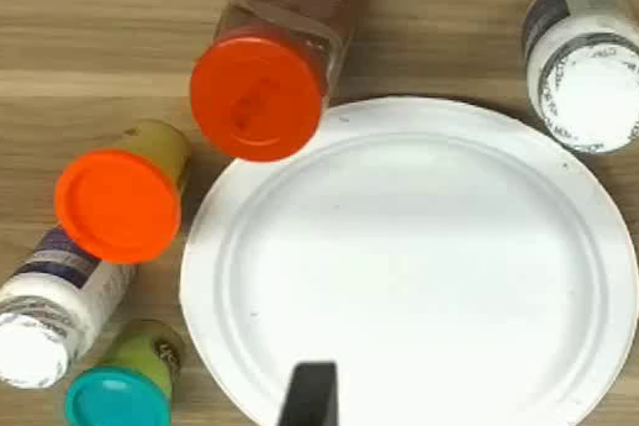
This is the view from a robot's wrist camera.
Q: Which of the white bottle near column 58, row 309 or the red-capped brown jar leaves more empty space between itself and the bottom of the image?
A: the red-capped brown jar
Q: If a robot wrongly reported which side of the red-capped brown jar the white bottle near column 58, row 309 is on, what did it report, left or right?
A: right
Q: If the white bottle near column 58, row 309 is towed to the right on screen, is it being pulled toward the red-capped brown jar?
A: yes
